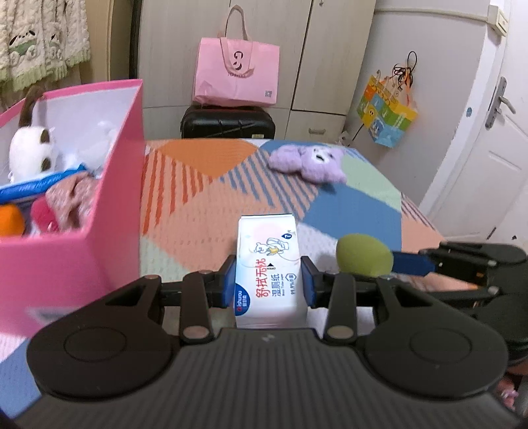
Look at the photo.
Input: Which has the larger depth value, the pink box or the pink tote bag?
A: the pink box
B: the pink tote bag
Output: B
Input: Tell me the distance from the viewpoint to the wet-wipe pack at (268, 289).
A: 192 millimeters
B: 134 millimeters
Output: B
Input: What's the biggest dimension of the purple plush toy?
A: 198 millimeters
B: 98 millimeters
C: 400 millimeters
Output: B
